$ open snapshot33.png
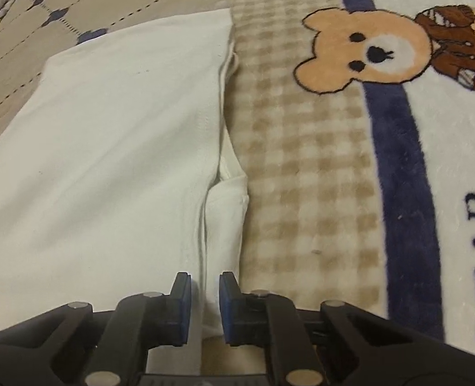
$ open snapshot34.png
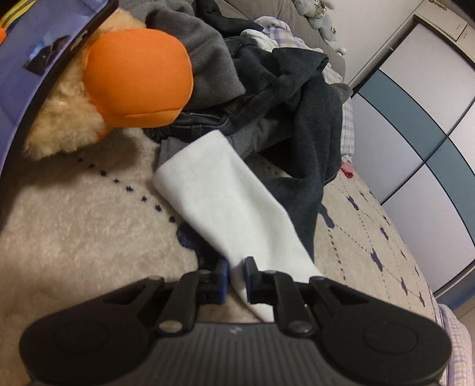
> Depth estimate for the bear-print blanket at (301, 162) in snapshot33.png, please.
About 22.5cm
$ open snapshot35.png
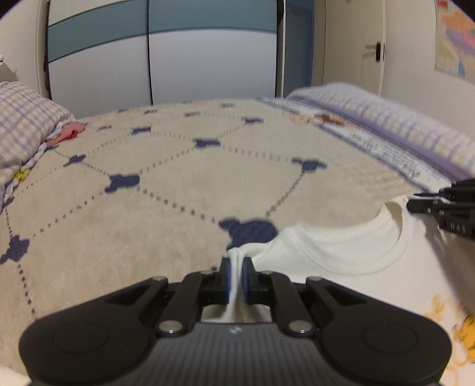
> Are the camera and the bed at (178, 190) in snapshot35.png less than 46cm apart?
Yes
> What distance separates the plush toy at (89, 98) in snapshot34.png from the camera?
About 8.9cm
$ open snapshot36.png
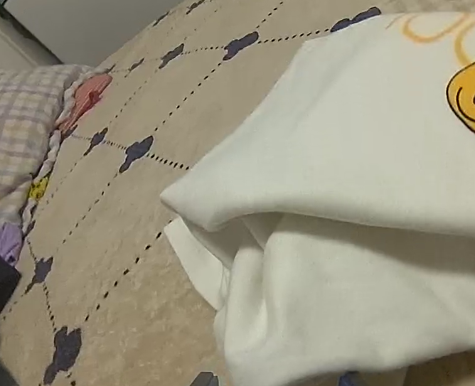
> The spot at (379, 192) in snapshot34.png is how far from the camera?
About 138.5cm
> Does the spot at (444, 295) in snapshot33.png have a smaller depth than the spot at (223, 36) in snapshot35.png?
Yes
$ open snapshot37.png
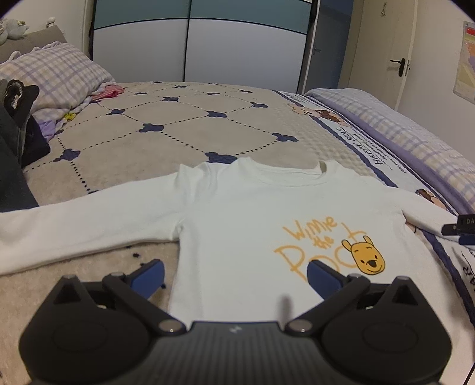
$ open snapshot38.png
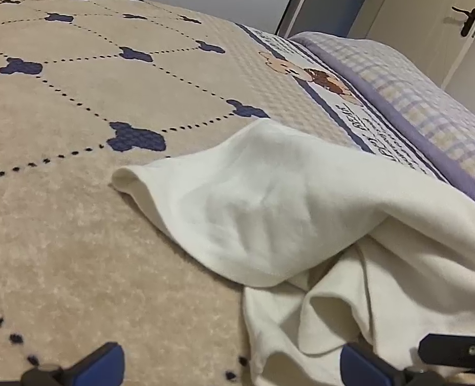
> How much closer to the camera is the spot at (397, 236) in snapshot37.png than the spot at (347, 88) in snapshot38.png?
66.0cm
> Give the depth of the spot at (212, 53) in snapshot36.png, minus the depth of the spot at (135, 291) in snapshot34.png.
59.6cm
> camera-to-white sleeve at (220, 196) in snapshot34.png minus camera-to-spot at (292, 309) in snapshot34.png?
About 10.7cm
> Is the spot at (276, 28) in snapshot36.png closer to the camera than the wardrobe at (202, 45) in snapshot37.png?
Yes
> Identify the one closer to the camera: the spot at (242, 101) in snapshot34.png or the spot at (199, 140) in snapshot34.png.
The spot at (199, 140) in snapshot34.png
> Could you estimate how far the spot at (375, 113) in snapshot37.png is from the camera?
About 70.9cm
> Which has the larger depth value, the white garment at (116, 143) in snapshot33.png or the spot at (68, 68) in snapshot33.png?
The spot at (68, 68) in snapshot33.png
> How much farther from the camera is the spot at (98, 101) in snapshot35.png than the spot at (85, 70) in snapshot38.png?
66.5cm
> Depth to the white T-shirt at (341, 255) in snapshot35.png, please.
About 17.9cm
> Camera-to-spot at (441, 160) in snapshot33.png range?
About 19.6cm
